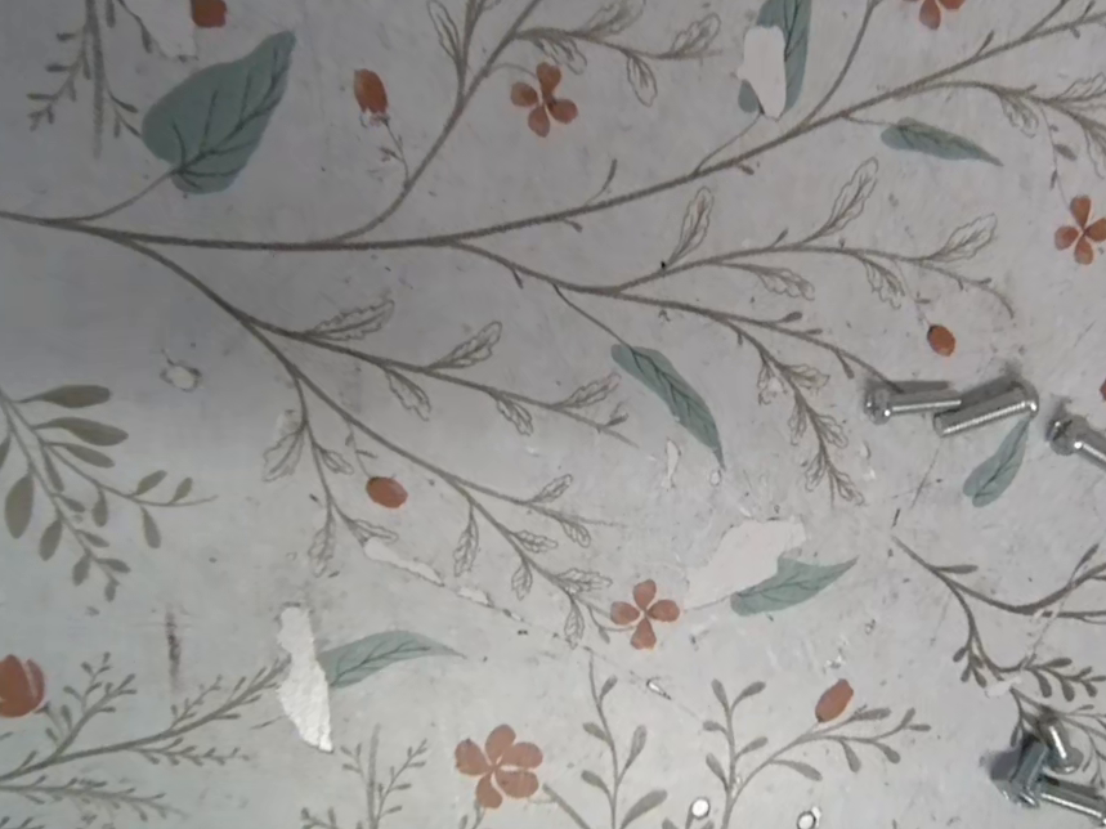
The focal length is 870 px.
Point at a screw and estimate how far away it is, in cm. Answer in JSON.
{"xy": [1002, 402], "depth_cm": 20.1}
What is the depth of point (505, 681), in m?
0.192
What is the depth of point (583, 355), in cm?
18.2
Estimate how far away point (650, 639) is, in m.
0.198
